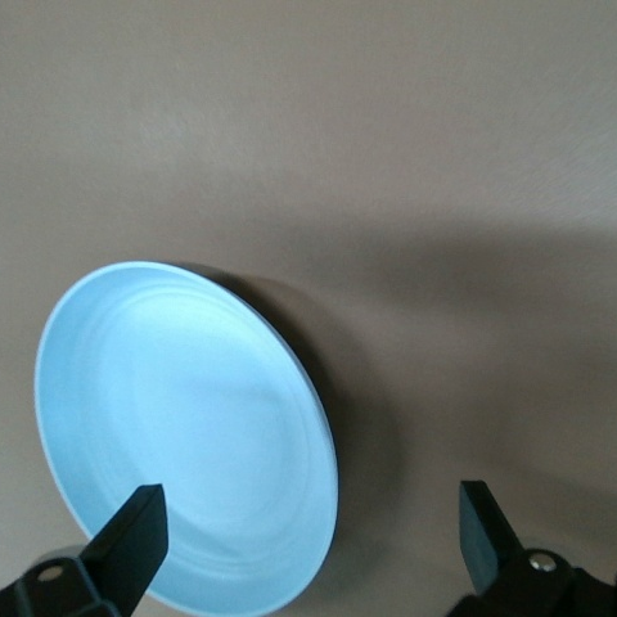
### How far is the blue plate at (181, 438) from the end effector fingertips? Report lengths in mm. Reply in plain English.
Estimated at 153 mm.

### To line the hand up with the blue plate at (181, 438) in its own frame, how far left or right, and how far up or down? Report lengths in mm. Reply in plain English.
You'd move 84 mm left and 30 mm down.

